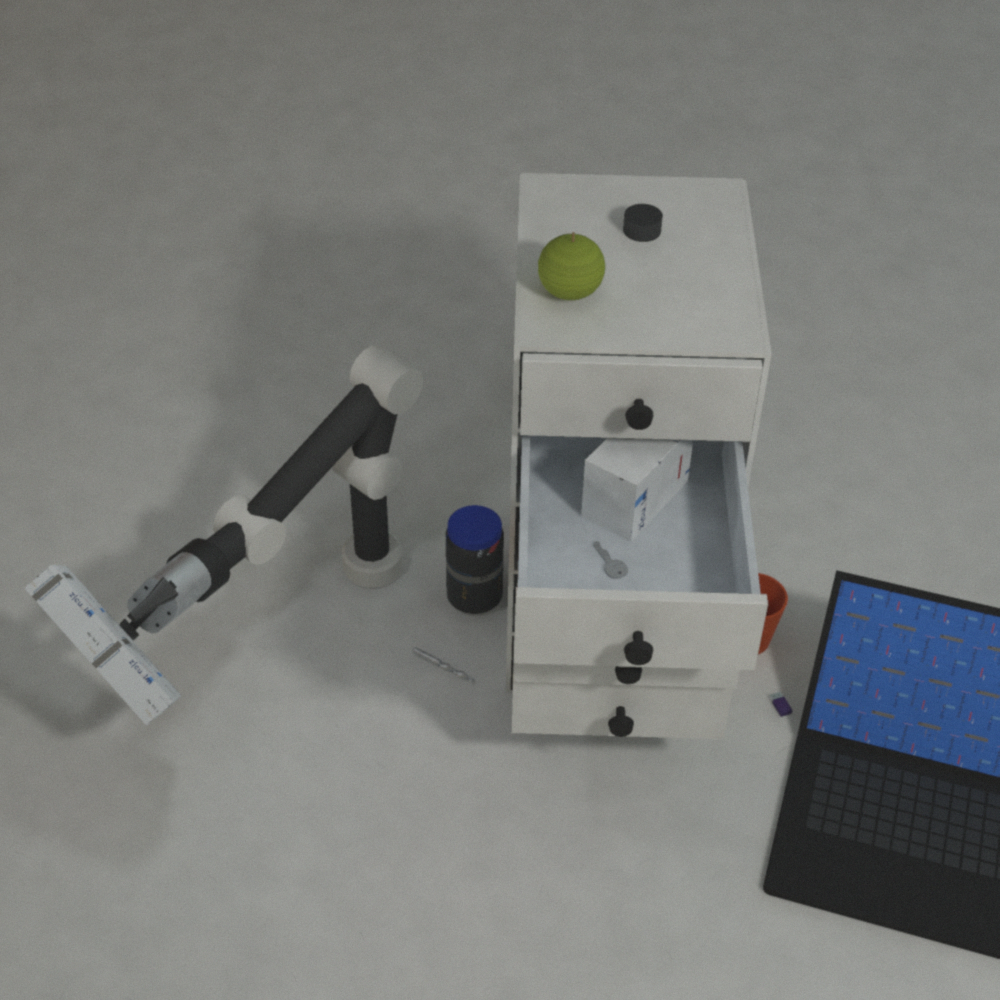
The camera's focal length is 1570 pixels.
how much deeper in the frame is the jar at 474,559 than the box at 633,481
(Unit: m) 0.34
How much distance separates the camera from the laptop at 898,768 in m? 1.81
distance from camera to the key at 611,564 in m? 1.59
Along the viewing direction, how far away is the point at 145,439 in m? 2.20
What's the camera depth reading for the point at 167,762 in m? 1.81
